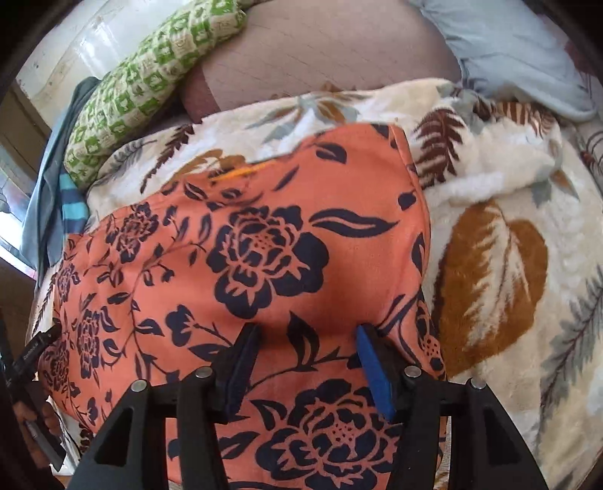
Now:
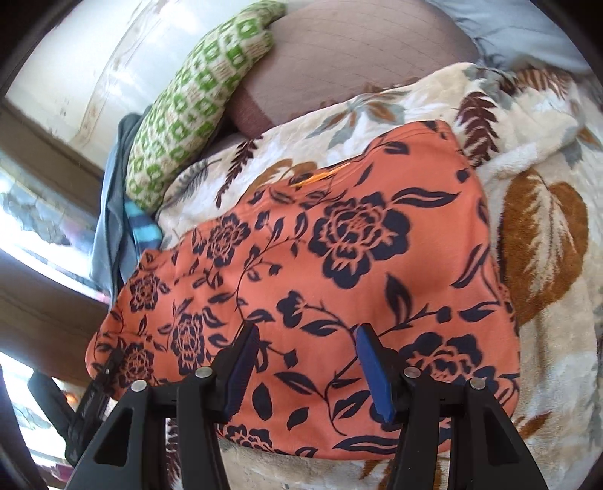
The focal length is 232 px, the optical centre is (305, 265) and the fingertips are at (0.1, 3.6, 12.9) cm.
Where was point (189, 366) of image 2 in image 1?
[86, 368]
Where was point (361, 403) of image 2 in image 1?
[245, 445]
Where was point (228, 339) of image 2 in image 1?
[118, 347]
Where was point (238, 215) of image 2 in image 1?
[151, 206]
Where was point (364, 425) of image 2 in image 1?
[250, 470]
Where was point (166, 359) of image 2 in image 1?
[74, 358]
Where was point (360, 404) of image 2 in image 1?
[244, 446]
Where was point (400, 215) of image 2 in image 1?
[317, 243]
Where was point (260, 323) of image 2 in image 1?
[149, 334]
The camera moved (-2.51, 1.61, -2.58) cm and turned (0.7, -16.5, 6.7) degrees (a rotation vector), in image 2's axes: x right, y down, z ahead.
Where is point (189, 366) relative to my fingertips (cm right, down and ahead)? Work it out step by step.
In image 1: (86, 368)
Lens distortion: too large to triangulate
Estimated depth ≈ 20.8 cm
Right of the camera ≈ -12.4 cm
Down from the camera ≈ 10.8 cm
From the fingertips = (right, down, depth) − fingertips = (-12.4, 10.8, 20.8) − (0.1, 3.6, 12.9) = (-12.5, 7.2, 7.9) cm
Is that point where the fingertips would close? no
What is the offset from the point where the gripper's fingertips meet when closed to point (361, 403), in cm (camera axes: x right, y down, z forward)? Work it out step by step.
In image 1: (245, 445)
Lens distortion: too large to triangulate
Estimated depth ≈ 13.1 cm
Right of the camera ≈ 3.7 cm
Down from the camera ≈ 9.1 cm
From the fingertips = (right, down, depth) − fingertips = (3.7, 9.1, 13.1) − (0.1, 3.6, 12.9) = (3.6, 5.5, 0.2) cm
Is that point where the fingertips would close? no
